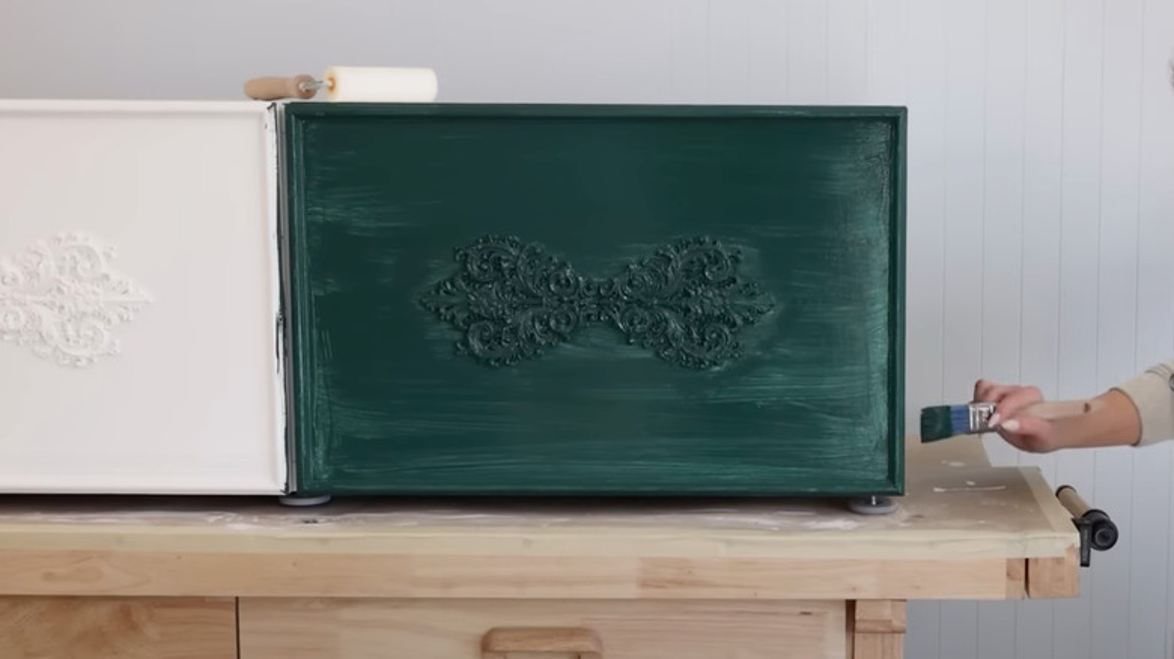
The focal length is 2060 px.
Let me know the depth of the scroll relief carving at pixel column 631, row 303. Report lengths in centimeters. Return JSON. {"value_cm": 196.3}
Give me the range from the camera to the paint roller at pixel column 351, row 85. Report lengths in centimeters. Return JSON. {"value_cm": 201.5}
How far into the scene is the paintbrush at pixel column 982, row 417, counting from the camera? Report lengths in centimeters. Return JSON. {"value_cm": 200.3}
